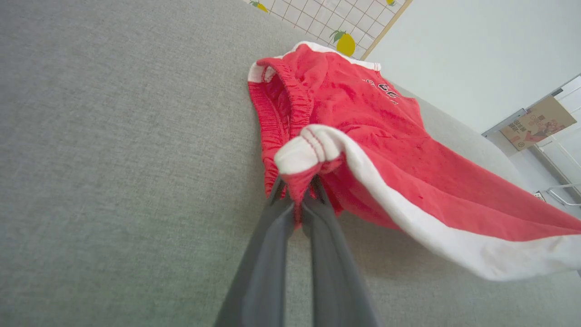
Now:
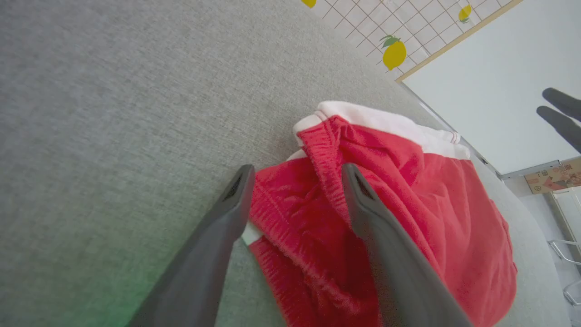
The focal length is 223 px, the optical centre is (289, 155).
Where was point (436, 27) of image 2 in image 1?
[372, 15]
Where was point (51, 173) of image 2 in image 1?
[122, 61]
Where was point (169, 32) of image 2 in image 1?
[165, 12]
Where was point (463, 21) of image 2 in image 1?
[391, 4]
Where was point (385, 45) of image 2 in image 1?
[335, 40]
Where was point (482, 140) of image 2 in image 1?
[449, 107]
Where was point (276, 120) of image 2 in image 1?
[236, 50]
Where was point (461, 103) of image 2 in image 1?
[419, 77]
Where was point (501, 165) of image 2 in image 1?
[475, 126]
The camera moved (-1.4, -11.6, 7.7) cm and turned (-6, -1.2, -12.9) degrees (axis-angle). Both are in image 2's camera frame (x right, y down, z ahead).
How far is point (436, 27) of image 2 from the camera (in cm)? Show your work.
In image 1: (372, 15)
Lens distortion: small
With the camera's turn undone = (372, 15) rotated by (6, 1.2, 12.9) degrees = (418, 4)
Shift in y = 4 − 27 = -23 px
Pixels from centre = 4 − 155 = -151 px
Depth = (focal length × move down − pixels from centre × move ahead) ÷ shift = (223 × (-11.6) − (-151) × 7.7) ÷ (-23) = (-2586.8 − (-1162.7)) ÷ (-23) = -1424.1 ÷ (-23) = 61.9 cm
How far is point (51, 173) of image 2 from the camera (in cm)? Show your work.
In image 1: (122, 61)
Lens distortion: too large to triangulate
Depth by eye ≈ 7.4 cm
